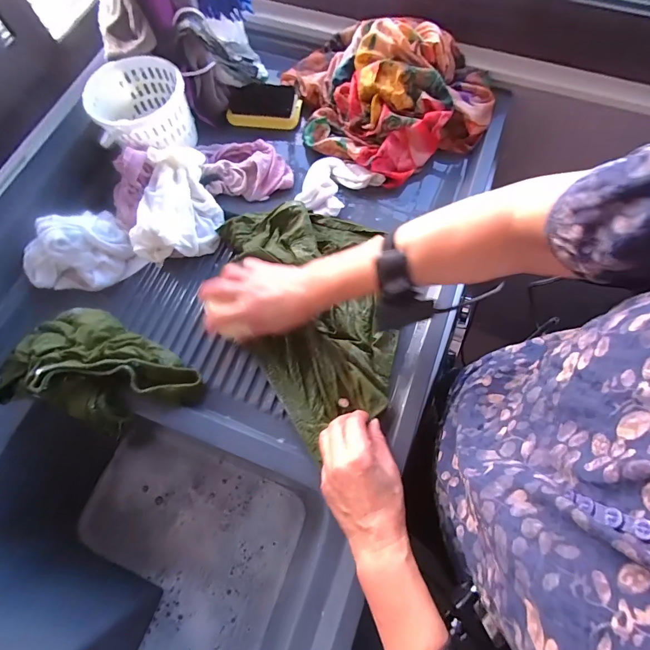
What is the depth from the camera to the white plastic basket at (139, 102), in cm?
54.4
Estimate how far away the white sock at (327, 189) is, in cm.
53.4
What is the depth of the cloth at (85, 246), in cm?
50.1
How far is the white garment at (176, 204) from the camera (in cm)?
51.3
